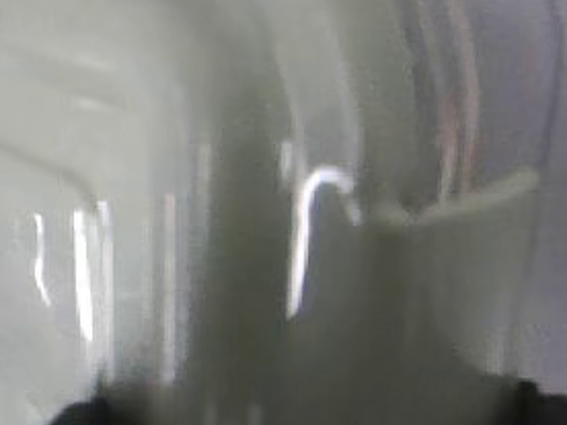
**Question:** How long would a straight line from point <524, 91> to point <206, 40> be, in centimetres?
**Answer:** 7 cm

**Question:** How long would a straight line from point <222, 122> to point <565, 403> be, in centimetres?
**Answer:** 5 cm

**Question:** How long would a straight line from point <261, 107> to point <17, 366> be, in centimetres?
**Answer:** 6 cm

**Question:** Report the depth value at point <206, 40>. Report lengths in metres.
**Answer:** 0.09 m

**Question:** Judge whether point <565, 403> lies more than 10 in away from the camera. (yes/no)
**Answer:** No

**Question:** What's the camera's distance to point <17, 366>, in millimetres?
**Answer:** 130 mm

